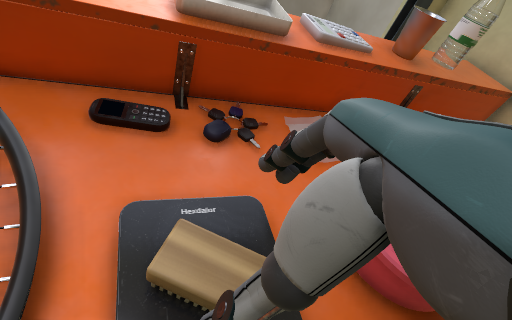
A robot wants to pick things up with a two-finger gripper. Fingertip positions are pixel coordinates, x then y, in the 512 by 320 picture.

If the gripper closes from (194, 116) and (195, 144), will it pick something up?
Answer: No

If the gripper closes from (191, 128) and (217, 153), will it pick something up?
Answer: No

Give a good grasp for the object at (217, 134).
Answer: [[204, 122], [232, 145]]

